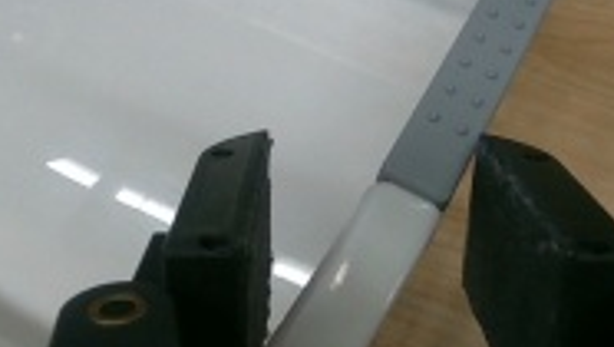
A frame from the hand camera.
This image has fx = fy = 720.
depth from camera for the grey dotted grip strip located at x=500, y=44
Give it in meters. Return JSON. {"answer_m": 0.13}
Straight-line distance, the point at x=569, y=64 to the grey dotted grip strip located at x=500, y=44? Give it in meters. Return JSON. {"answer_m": 0.10}
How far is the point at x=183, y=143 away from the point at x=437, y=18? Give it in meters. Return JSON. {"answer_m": 0.09}
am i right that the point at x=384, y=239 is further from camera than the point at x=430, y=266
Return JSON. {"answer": false}
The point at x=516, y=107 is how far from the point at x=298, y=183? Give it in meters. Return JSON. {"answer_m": 0.07}
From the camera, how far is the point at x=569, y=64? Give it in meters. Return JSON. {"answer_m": 0.22}
